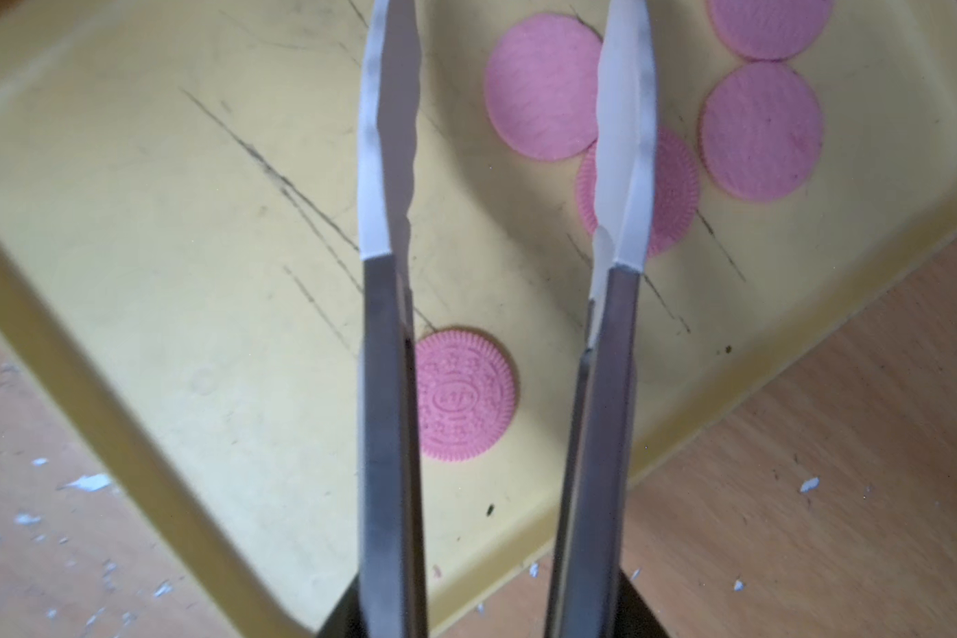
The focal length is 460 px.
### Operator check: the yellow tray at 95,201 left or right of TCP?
Pretty sure it's left.

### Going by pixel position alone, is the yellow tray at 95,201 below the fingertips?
No.

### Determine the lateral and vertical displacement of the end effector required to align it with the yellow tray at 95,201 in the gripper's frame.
Move 12.3 cm to the left and 5.5 cm up.

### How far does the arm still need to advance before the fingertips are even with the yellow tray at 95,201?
8.4 cm from the fingertips.

